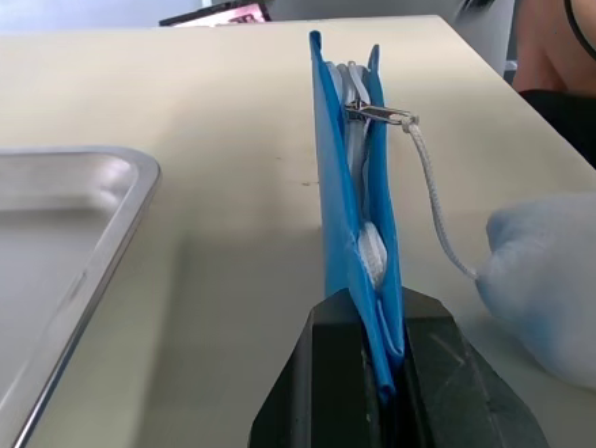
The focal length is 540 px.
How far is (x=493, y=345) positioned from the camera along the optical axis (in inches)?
6.89

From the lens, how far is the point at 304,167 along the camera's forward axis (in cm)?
30.7

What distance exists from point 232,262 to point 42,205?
0.127 meters

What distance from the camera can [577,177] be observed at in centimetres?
28.2

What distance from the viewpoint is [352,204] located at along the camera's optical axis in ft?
0.315

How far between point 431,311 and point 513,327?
10.1cm

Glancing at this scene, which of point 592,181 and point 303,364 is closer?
point 303,364

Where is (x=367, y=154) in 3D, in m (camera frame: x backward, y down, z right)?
(-0.112, -0.014, 0.014)

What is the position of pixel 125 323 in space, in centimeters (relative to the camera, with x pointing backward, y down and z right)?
(-20.1, 3.8, -6.5)

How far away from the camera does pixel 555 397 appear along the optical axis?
0.154m

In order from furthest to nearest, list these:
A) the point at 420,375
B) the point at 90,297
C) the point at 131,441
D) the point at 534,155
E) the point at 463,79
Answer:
the point at 463,79, the point at 534,155, the point at 90,297, the point at 131,441, the point at 420,375

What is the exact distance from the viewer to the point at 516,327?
160mm

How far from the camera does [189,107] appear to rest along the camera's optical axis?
1.345ft

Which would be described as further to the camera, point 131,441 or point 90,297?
point 90,297

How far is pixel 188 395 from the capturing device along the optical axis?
0.553 ft

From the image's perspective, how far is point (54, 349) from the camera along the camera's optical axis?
16.7 centimetres

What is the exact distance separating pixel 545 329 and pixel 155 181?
185mm

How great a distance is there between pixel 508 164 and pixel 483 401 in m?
0.262

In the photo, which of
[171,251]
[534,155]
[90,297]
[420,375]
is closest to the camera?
[420,375]

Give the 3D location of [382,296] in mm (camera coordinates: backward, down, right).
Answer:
(-77, 11, 12)

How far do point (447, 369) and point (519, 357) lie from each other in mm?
120

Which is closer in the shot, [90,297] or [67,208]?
[90,297]

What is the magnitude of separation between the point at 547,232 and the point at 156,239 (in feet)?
0.555
